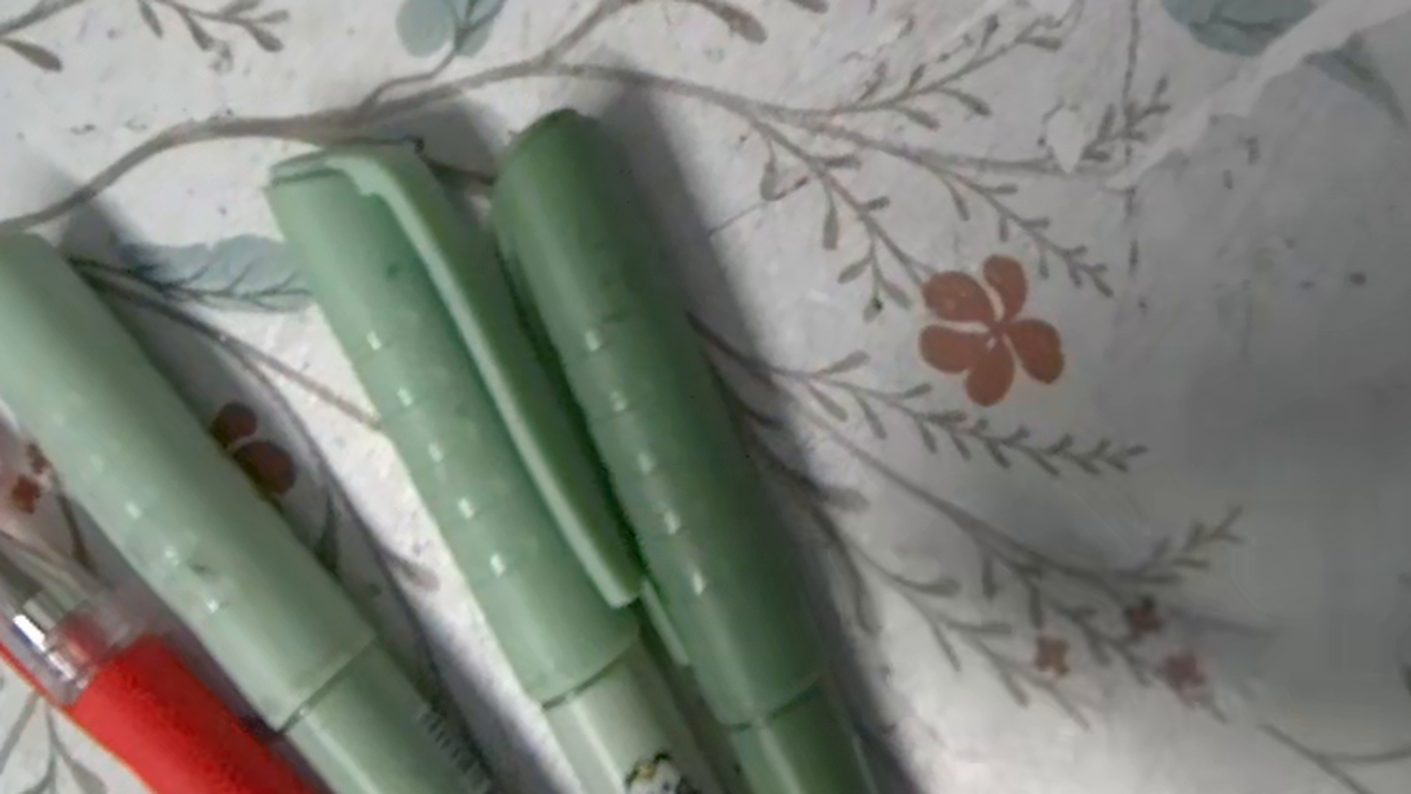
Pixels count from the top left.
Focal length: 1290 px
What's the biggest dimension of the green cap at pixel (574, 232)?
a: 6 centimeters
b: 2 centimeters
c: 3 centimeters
a
